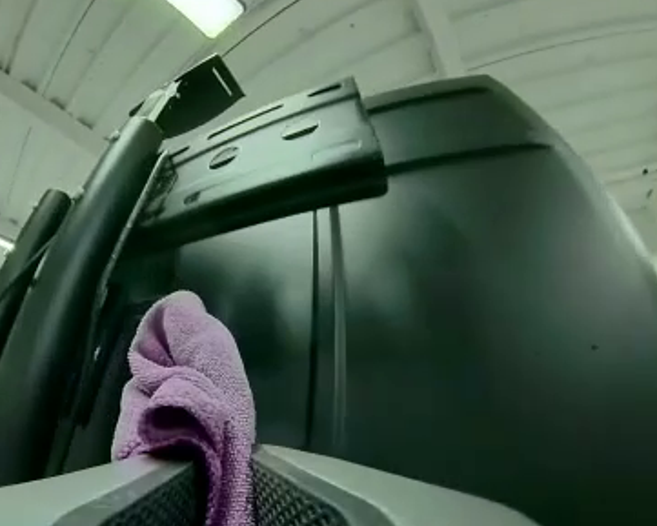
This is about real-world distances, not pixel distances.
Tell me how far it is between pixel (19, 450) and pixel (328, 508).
17.6 centimetres.
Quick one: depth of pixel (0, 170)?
132.8 centimetres.
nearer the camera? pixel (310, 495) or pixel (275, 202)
Pixel (310, 495).
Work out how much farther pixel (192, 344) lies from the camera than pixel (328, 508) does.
4.6 centimetres.
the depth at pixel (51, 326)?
11.6 centimetres.
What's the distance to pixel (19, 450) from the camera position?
6.7 centimetres.
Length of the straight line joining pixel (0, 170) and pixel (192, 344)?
317.8 centimetres.
